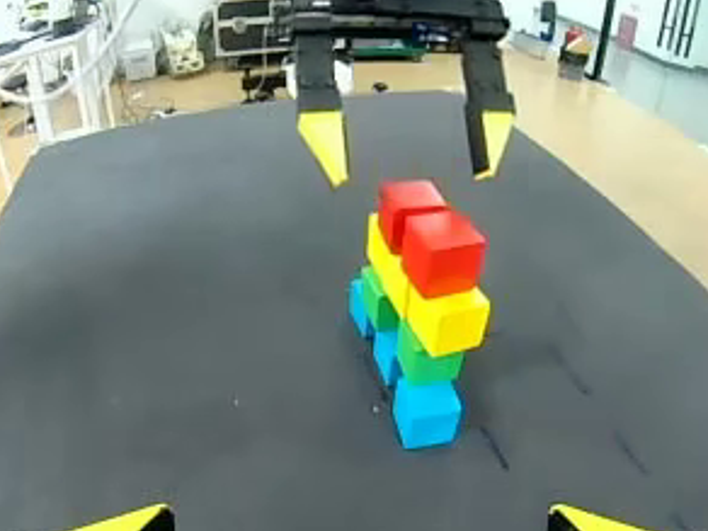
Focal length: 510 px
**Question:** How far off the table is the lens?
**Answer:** It's 24.9 cm up.

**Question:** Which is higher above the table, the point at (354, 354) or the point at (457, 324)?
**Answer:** It's the point at (457, 324).

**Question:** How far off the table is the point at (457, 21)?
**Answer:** It's 20.5 cm up.

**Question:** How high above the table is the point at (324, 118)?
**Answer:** It's 15.7 cm up.

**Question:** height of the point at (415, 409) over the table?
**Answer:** It's 2.9 cm up.

